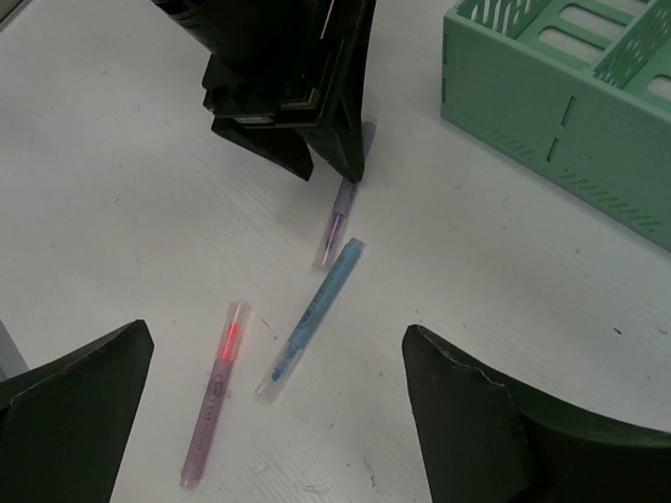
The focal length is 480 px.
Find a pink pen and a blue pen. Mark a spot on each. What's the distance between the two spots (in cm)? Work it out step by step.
Pink pen: at (240, 309), depth ≈ 32.6 cm
Blue pen: at (272, 384), depth ≈ 30.6 cm
Offset in the image plane ≈ 5.3 cm
Depth offset = 32.6 - 30.6 = 2.0 cm
Straight-line distance = √(offset in the image plane² + depth offset²) = √(5.3² + 2.0²) = 5.7 cm
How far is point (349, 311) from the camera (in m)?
0.309
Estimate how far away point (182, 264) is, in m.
0.353
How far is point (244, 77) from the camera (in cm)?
26.0
